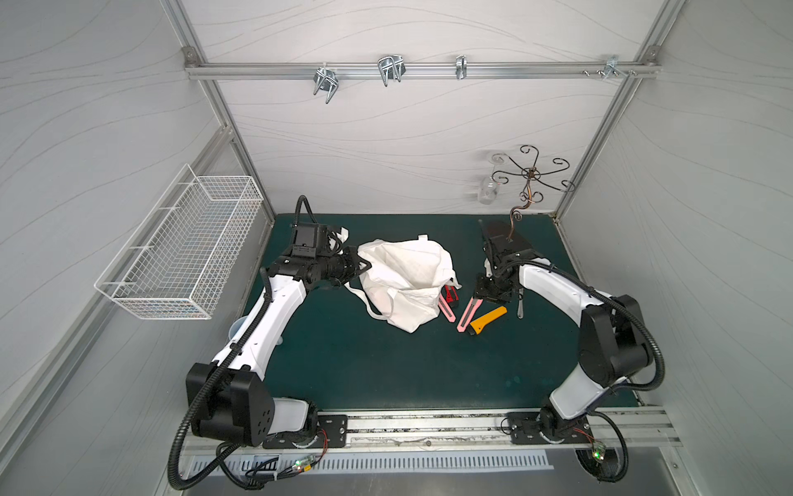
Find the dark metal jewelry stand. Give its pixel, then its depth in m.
(529, 171), 0.908 m
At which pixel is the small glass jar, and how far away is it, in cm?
(490, 187), 100.6 cm
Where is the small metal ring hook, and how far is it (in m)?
(461, 75), 0.800 m
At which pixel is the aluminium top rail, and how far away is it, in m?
(639, 69), 0.804 m
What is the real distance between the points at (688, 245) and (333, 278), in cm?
83.1
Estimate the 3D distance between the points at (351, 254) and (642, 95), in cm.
92.9
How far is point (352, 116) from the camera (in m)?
0.931
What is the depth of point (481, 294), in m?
0.823
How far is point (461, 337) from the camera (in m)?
0.915
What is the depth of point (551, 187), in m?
0.873
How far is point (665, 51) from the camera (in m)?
0.775
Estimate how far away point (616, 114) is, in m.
0.927
